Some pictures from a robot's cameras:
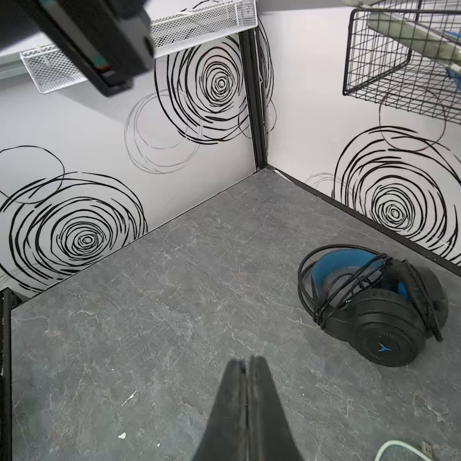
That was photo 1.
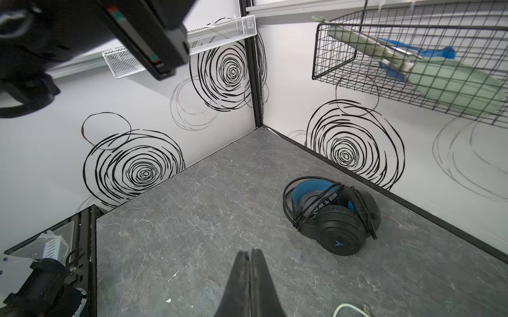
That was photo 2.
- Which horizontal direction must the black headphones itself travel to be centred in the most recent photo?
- left
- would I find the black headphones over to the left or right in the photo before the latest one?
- right
